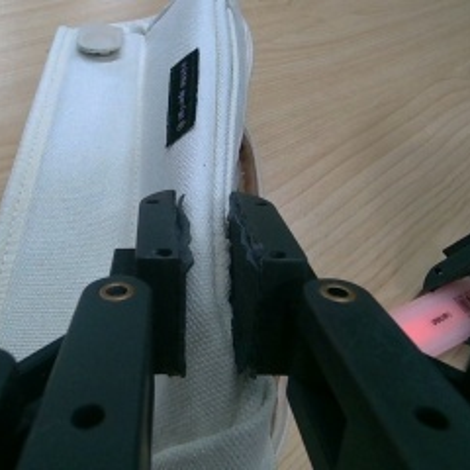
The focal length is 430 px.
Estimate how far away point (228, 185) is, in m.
0.126
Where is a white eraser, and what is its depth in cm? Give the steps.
Position in the image: (451, 312)
Opposite edges: (444, 286), (468, 335)
Span in pixels = sqrt((468 - 444)^2 + (335 - 286)^2) = 55 px
Physical span: about 2.4 cm
Distance from the camera = focal length * physical span / span in pixels = 430 * 2.4 / 55 = 18.8 cm
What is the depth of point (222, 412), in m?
0.094
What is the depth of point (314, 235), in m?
0.222
